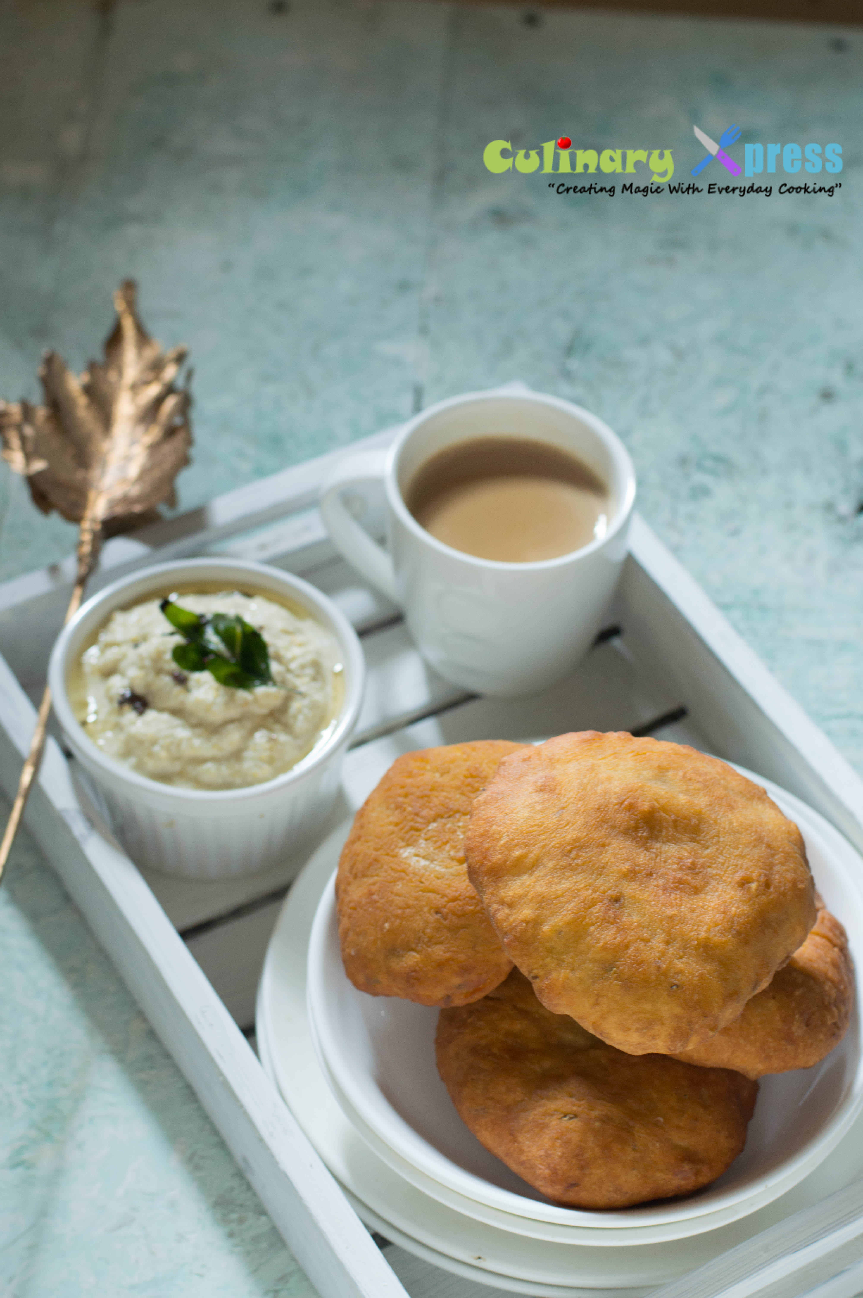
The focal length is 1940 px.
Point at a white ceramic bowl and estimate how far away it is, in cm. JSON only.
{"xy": [207, 812], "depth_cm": 58.2}
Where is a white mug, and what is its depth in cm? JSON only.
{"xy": [482, 592], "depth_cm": 60.8}
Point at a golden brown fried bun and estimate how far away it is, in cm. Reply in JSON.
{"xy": [639, 884], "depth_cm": 49.8}
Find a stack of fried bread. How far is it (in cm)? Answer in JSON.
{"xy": [597, 953], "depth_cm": 49.1}
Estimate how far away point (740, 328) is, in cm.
82.6
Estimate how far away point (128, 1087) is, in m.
0.609
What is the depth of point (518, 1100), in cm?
52.3
